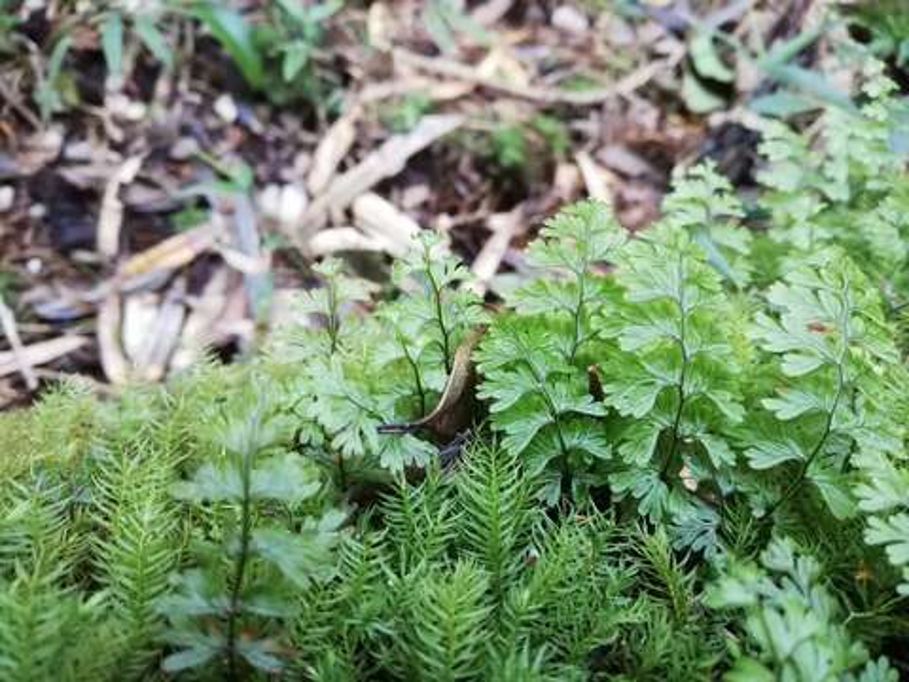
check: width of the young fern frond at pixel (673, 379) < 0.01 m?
no

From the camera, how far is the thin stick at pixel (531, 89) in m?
0.503 m

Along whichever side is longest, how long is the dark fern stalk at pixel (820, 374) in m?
0.052 m

